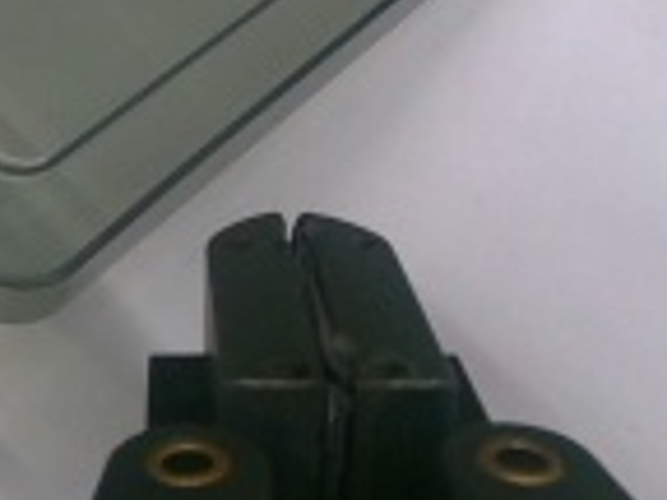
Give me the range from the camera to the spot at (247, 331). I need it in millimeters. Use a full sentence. The z-distance from the camera to the spot at (247, 331) is 86 mm.
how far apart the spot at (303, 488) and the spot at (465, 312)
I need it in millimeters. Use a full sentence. Measured in 3D, the distance from the spot at (303, 488) to the spot at (465, 312) is 66 mm.
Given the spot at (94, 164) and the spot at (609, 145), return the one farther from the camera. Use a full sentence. When the spot at (94, 164) and the spot at (609, 145) are compared by camera distance, the farther is the spot at (609, 145).
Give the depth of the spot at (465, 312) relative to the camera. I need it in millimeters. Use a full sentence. Relative to the camera, the spot at (465, 312) sits at a depth of 142 mm.
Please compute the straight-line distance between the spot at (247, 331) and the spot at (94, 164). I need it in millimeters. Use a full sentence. The straight-line distance between the spot at (247, 331) and the spot at (94, 164) is 58 mm.
